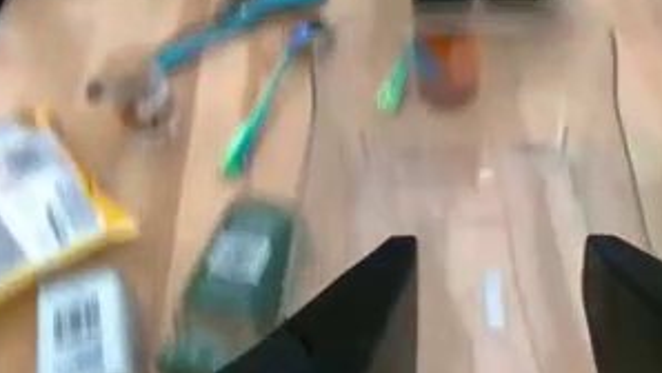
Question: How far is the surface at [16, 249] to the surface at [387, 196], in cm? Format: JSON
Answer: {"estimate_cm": 21.8}

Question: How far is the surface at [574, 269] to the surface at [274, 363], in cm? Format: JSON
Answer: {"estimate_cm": 37.0}

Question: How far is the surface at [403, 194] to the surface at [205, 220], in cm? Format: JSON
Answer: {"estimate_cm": 12.7}

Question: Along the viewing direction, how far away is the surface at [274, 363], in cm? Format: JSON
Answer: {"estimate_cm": 6.8}

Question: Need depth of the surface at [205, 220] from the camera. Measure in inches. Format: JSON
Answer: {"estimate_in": 18.7}

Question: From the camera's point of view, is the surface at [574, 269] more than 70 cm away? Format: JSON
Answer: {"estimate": false}

